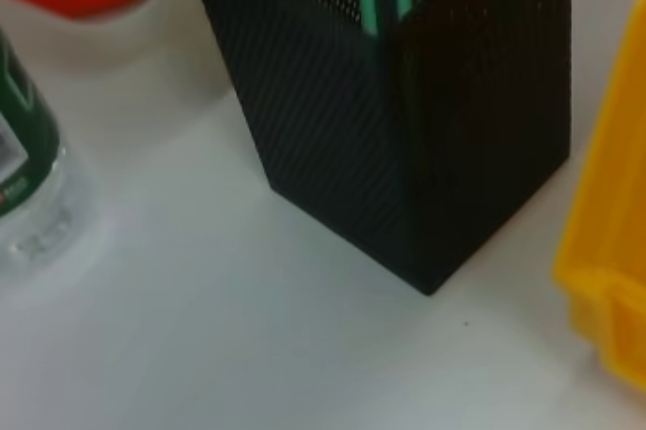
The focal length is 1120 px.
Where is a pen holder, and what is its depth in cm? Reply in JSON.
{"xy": [404, 125], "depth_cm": 27.9}
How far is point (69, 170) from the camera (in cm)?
35.5
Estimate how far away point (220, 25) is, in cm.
30.1
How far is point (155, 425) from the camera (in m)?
0.326
